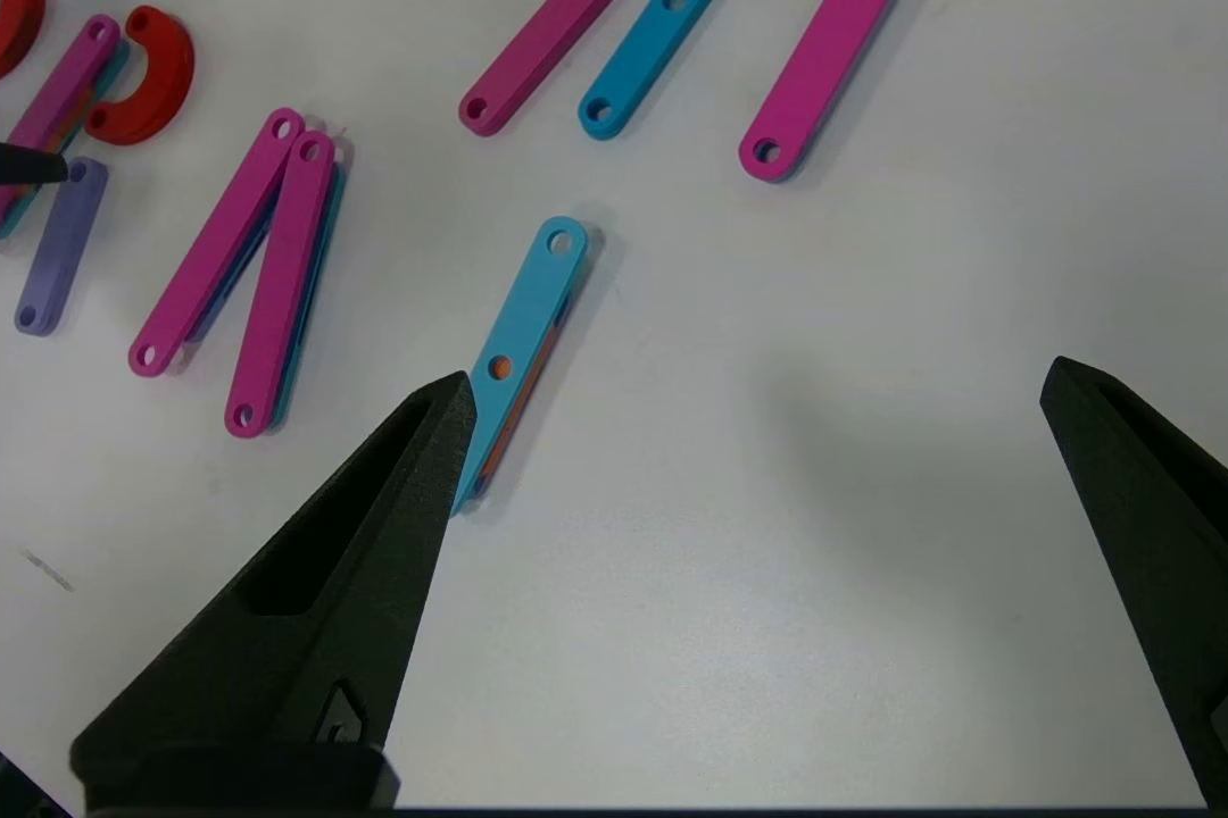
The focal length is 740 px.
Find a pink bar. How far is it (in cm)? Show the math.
Position in the image: (189, 293)
Opposite edges: (140, 374), (296, 114)
Apparent span = √((296 − 140)² + (374 − 114)²) = 303 px
Physical span ≈ 12.9 cm
Depth = focal length × physical span / apparent span = 740 × 12.9 / 303 = 31.5 cm
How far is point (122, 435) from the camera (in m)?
0.322
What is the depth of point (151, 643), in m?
0.301
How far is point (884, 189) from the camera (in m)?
0.253
